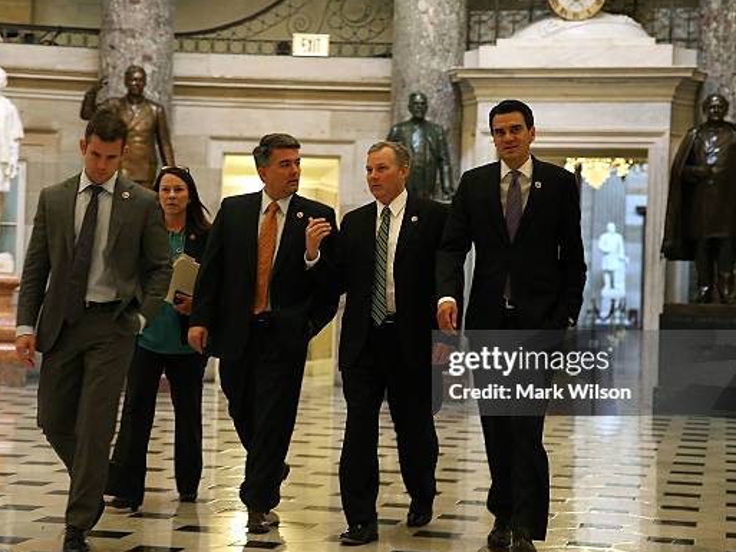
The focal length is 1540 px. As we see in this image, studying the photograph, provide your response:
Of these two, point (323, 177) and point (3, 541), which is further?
point (323, 177)

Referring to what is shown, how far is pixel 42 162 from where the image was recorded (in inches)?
621

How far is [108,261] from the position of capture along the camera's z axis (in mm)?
5448

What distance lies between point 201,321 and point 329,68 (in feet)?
32.4

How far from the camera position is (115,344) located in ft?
17.8

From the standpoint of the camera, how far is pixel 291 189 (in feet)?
20.6

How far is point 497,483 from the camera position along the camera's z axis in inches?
228

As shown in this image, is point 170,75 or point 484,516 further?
point 170,75

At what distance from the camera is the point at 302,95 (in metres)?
15.9

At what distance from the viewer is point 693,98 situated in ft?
48.6

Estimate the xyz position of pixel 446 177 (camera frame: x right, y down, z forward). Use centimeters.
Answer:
(72, -90, 1401)

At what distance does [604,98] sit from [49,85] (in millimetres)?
5595

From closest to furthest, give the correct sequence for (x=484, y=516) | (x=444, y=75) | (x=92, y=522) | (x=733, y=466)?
(x=92, y=522)
(x=484, y=516)
(x=733, y=466)
(x=444, y=75)

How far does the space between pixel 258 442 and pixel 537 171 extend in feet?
5.04

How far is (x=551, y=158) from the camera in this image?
15.5 m

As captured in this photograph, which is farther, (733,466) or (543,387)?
(733,466)

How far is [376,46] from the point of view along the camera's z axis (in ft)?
54.9

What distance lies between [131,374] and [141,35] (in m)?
8.81

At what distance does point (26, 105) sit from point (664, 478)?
30.6 ft

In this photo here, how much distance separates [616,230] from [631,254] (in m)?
1.69

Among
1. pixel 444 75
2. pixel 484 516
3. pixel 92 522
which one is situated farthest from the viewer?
pixel 444 75

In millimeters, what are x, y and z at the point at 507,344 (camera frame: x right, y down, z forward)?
(506, 250, 5616)

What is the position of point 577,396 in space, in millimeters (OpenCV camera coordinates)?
(1686, 970, 12443)
